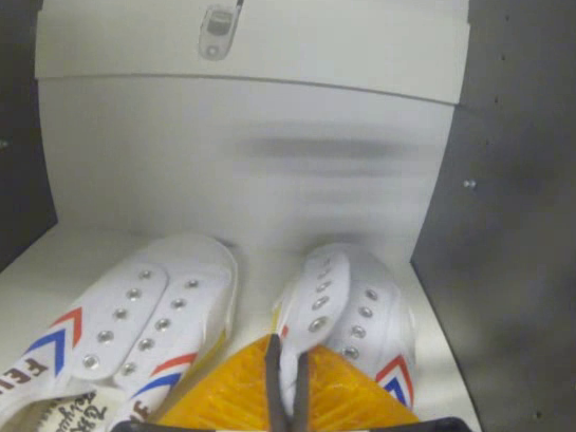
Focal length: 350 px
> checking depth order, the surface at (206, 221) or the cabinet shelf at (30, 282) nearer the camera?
cabinet shelf at (30, 282)
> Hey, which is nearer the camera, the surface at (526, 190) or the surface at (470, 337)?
surface at (526, 190)
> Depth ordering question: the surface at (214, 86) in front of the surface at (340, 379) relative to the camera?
no
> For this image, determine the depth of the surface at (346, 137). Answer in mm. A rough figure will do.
242
